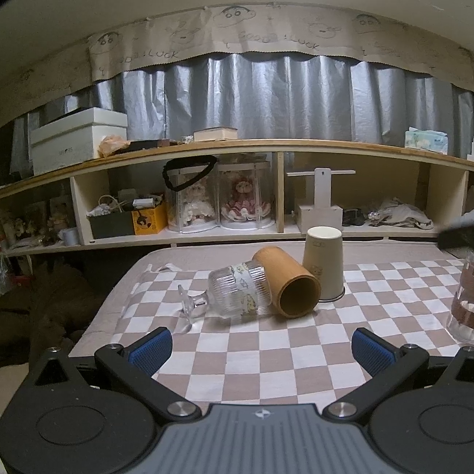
### For someone standing across from the camera and looking straight back at it, is the brown bamboo-like cylindrical cup @ (291,302) to the left or right of the white shoebox @ (69,140)? Format: JSON
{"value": "left"}

### To slide the white shoebox @ (69,140) toward the centre of the photo, which side of it should I push, left or right? Format: JSON
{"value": "left"}

### When painting this scene from back to front, would the brown bamboo-like cylindrical cup @ (291,302) be painted before the white shoebox @ (69,140)? Format: JSON
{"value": "no"}

